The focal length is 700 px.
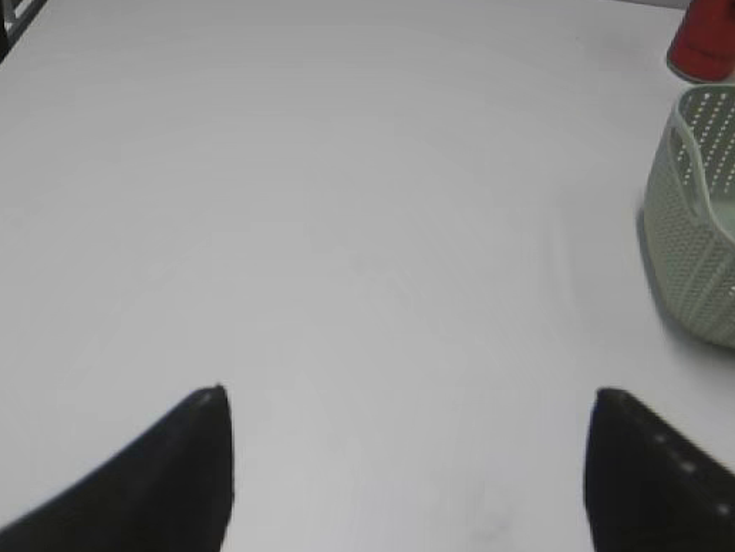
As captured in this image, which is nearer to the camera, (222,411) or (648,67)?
(222,411)

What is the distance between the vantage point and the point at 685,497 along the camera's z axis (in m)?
0.083

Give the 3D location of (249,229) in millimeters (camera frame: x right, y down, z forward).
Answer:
(-76, -30, 456)

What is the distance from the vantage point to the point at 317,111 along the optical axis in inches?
21.04

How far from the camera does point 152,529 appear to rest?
0.289 feet

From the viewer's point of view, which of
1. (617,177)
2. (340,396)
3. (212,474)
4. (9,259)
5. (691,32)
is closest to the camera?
(212,474)

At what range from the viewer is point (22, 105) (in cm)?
51.9

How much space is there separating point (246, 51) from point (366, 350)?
303 mm

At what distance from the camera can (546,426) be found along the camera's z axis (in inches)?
14.88

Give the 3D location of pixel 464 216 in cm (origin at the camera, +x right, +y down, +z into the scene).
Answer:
(6.6, -4.0, 47.2)

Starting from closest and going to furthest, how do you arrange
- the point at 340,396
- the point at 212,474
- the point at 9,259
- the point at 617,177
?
the point at 212,474 < the point at 340,396 < the point at 9,259 < the point at 617,177

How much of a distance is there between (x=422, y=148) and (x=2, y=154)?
29.0 cm

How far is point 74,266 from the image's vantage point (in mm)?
430

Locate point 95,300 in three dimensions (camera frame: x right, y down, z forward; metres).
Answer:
(-0.157, 0.014, 0.415)

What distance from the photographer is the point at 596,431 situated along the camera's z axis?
11.2 centimetres

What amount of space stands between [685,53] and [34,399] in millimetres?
551

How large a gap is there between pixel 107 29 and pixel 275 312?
0.324m

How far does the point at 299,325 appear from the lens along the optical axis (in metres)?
0.412

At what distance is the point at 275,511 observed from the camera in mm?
345

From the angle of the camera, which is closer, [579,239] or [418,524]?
[418,524]

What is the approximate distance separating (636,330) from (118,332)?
0.303m

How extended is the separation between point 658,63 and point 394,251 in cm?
32.6

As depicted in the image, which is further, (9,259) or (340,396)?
(9,259)
